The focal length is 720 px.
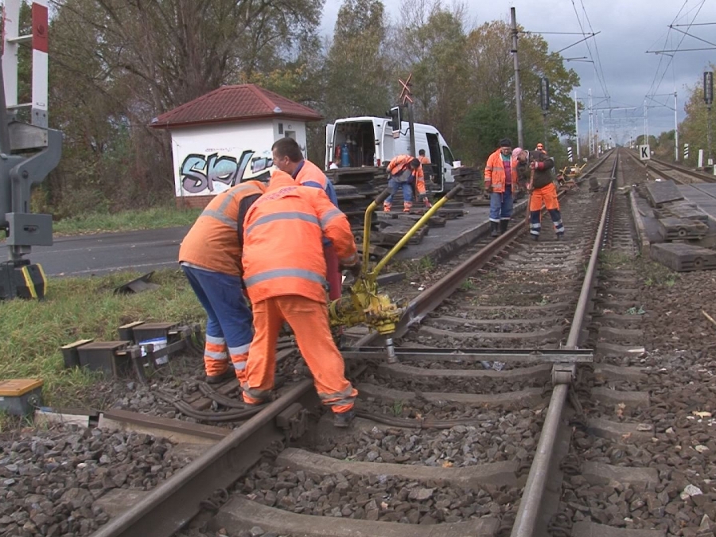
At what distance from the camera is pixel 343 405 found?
4067mm

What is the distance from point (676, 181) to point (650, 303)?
25815mm

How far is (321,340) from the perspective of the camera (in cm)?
407

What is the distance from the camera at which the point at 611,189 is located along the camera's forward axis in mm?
23754

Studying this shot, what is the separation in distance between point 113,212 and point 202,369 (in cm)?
2182

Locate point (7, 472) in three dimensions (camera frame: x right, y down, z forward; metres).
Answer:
(-1.76, 1.03, 3.73)

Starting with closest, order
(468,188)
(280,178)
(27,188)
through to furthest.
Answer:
(280,178)
(27,188)
(468,188)

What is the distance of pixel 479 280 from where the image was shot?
863 centimetres

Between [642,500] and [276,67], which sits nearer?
[642,500]

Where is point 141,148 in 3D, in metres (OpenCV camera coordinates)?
(-8.18, -4.55, 27.70)

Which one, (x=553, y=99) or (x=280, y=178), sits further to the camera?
(x=553, y=99)

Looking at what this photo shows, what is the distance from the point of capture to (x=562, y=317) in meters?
6.20

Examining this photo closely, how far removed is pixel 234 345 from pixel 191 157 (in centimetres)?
2031

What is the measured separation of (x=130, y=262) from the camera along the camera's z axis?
37.1ft

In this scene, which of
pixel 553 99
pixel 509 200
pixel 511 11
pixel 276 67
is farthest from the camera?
pixel 553 99

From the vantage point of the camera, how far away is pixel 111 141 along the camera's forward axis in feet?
96.3

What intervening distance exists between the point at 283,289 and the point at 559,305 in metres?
3.66

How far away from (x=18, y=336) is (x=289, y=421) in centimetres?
314

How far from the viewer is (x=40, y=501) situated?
3.39 metres

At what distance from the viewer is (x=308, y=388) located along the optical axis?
14.5ft

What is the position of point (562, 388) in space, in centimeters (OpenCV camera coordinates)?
(117, 69, 404)

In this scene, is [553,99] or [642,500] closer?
[642,500]

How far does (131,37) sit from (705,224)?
22655 millimetres
